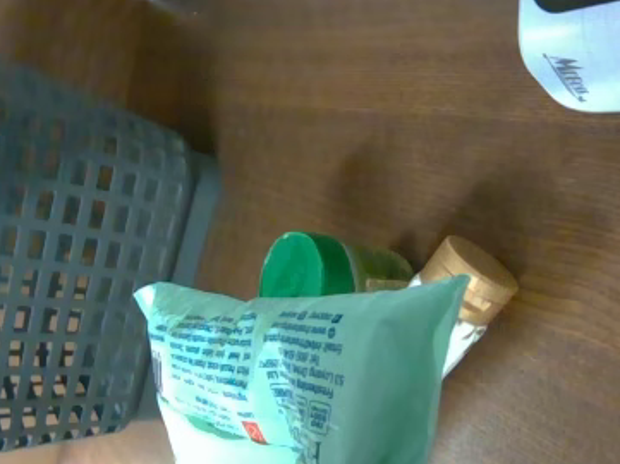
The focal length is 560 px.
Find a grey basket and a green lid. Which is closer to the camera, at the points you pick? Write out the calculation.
Grey basket: at (42, 189), depth ≈ 47.7 cm
Green lid: at (304, 270), depth ≈ 32.3 cm
Comparison: 32.3 < 47.7
Closer to the camera: green lid
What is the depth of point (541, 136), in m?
0.308
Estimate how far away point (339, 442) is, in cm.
8.3
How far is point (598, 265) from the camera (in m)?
0.277
